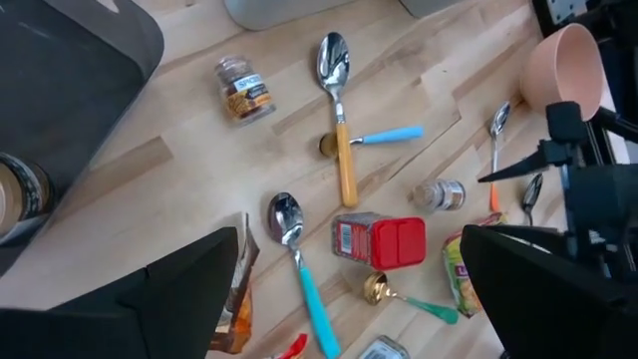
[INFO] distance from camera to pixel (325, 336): 34.8 centimetres
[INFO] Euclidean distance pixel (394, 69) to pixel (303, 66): 12.9 centimetres
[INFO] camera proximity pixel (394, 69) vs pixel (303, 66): pixel (303, 66)
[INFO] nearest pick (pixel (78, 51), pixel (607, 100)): pixel (78, 51)
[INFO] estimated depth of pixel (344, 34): 37.7 centimetres
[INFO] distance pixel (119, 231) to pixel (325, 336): 22.9 centimetres
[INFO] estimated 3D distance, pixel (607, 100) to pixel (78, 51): 91.4 centimetres
